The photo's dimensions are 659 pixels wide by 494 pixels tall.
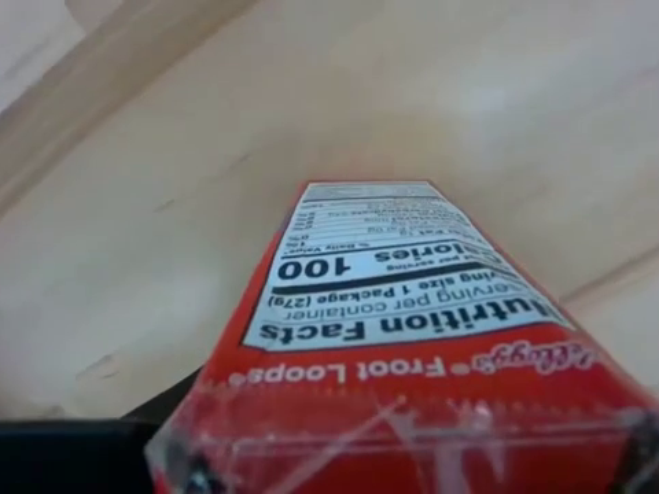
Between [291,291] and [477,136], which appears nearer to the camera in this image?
[291,291]

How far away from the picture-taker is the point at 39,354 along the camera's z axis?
0.586ft

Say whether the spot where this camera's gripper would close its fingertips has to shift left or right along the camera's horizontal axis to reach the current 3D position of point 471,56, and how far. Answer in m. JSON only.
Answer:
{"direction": "right", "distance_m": 0.032}

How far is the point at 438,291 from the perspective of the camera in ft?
0.234

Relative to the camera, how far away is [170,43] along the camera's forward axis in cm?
13.5

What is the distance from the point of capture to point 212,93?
14.0 centimetres

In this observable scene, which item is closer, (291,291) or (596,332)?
(291,291)

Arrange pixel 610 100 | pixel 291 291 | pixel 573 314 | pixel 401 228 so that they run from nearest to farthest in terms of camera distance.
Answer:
pixel 291 291 → pixel 401 228 → pixel 610 100 → pixel 573 314

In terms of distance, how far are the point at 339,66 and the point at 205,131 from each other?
0.048 m

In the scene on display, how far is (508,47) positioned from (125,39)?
116 millimetres

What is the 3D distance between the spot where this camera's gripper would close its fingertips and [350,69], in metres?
0.079

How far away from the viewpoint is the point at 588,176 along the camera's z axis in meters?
0.146

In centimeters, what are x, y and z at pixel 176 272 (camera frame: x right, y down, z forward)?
(-5.6, 0.9, 16.3)

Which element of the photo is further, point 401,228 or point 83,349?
point 83,349

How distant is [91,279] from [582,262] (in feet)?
0.589

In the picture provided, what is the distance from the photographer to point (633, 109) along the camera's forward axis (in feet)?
0.452

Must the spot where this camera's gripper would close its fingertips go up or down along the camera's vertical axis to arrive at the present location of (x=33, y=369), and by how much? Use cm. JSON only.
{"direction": "down", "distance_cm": 3.0}

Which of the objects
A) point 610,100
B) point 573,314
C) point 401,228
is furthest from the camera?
point 573,314

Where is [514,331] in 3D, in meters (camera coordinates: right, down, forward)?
(0.025, 0.012, 0.060)

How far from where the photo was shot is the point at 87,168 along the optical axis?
0.150 metres

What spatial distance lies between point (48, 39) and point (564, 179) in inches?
6.67

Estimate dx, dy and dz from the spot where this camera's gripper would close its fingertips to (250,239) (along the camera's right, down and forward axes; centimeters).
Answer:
(-3.9, -2.3, 4.8)

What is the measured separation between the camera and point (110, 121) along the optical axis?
144mm

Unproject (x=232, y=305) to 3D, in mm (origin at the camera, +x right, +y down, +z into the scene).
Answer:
(-36, 22, 167)

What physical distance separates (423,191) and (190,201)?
79 millimetres

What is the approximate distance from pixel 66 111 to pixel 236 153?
56 millimetres

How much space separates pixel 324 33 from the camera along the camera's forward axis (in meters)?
0.133
